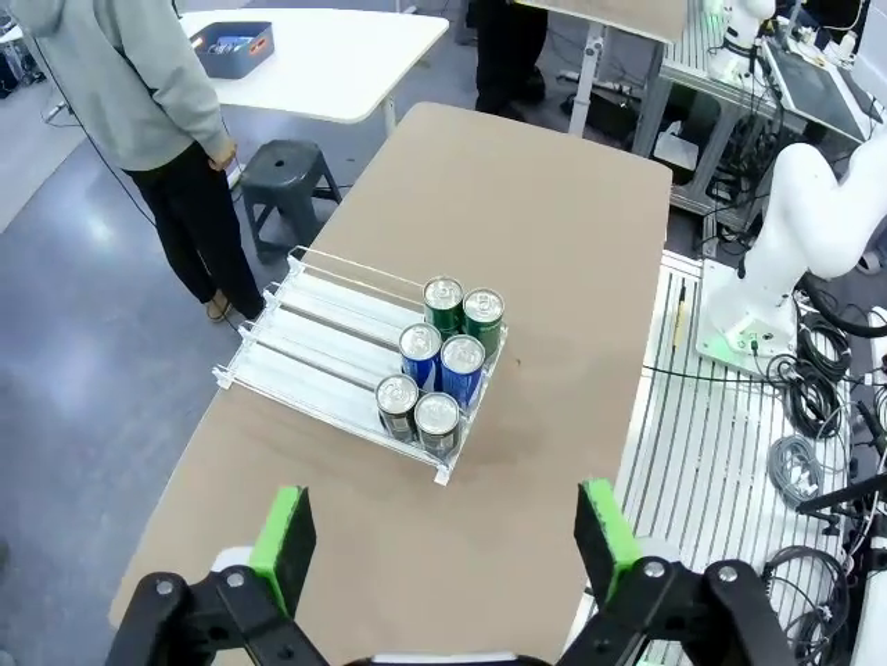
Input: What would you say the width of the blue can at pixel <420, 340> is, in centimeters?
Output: About 4.2cm
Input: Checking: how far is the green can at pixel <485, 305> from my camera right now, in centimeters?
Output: About 61.7cm
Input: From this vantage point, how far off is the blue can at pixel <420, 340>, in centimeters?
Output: About 59.5cm
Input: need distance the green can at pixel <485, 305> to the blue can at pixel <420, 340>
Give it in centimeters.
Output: About 9.3cm
